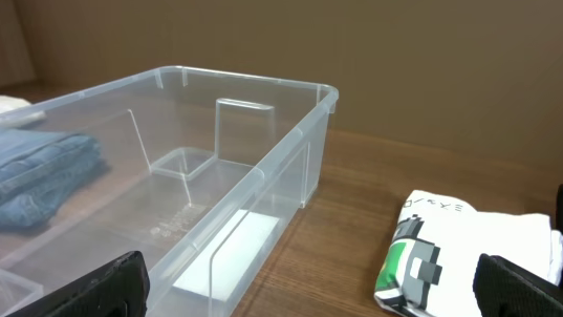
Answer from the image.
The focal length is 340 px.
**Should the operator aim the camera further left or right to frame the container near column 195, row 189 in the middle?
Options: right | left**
left

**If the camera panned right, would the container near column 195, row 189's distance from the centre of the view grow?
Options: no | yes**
yes

